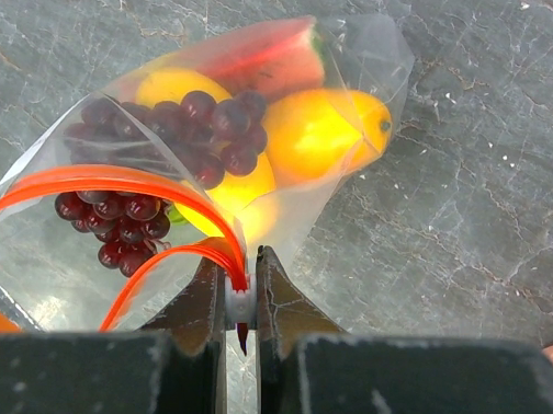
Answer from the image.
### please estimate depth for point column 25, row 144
38.6 centimetres

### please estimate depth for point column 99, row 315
40.0 centimetres

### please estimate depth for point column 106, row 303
39.6 centimetres

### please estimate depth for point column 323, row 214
34.7 centimetres

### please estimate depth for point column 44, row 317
41.2 centimetres

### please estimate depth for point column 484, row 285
33.4 centimetres

